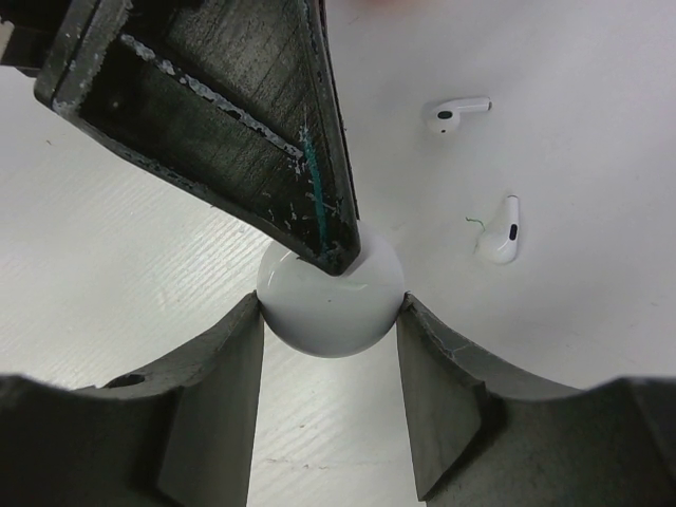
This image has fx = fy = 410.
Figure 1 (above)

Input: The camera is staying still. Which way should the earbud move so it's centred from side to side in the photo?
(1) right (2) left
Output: 2
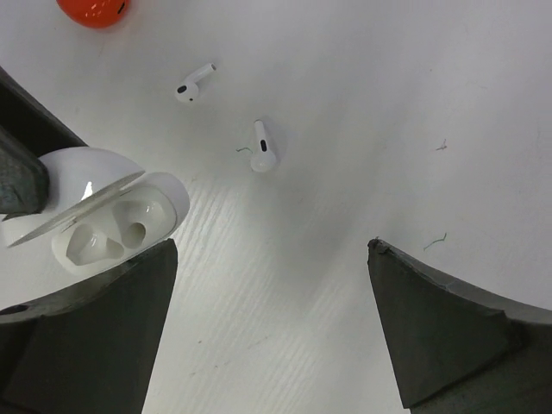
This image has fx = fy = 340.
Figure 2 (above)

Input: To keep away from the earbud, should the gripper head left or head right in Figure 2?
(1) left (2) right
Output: 2
